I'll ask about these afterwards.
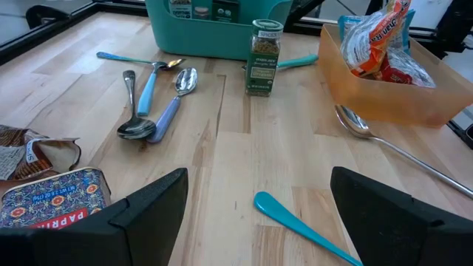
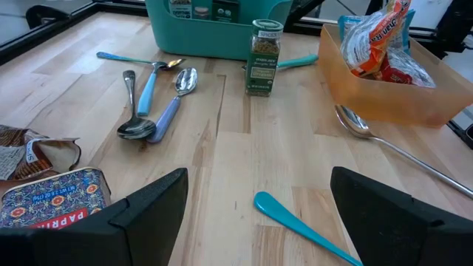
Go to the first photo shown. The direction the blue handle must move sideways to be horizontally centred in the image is right.
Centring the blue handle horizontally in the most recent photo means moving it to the right.
